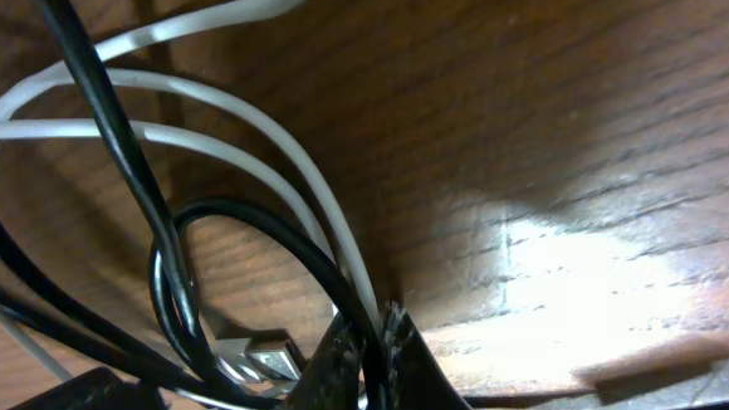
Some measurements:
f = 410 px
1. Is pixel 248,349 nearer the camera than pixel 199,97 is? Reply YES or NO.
NO
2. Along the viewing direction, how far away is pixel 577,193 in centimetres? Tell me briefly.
Somewhere near 7.1 cm.
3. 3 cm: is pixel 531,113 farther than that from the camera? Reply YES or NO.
YES
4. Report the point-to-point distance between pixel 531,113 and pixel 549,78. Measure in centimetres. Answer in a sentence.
My estimate is 0.6 cm.
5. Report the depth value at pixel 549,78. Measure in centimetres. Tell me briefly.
Looks like 6.3 cm.
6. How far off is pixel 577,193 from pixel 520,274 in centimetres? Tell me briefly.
Around 2.1 cm, point to point.
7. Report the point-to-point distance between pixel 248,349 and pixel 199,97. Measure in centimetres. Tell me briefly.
roughly 7.1 cm
